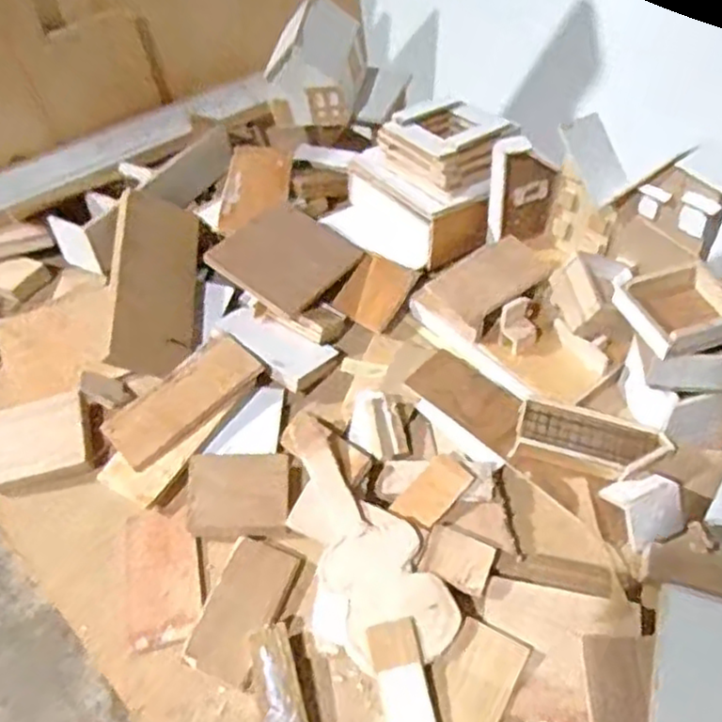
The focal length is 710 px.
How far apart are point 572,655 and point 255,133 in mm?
638

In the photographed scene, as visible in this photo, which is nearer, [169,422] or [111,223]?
[169,422]

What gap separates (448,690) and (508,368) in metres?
0.25

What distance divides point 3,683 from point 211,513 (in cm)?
107.4

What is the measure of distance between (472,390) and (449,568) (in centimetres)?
15.6

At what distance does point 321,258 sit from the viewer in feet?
2.11

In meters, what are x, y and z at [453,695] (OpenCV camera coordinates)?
(0.058, 0.208, 0.436)

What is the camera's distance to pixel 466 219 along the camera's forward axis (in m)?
0.64

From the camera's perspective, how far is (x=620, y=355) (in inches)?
22.55

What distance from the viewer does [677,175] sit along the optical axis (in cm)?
50.5

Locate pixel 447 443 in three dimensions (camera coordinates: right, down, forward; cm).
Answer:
(6.8, 6.4, 54.9)

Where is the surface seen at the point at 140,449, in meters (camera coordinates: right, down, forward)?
(-0.172, 0.069, 0.553)

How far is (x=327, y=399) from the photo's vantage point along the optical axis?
59.6 cm

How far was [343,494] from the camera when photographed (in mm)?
500

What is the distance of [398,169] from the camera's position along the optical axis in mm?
672

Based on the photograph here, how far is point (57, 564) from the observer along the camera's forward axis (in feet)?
1.72

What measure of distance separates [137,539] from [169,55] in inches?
21.11

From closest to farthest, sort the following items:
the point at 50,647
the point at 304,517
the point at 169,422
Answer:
1. the point at 304,517
2. the point at 169,422
3. the point at 50,647

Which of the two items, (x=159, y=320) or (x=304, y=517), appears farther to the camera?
(x=159, y=320)

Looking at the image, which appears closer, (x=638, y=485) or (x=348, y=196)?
(x=638, y=485)

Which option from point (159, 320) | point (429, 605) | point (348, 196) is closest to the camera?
point (429, 605)

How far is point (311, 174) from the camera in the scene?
0.72 m

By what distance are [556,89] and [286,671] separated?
34.89 inches
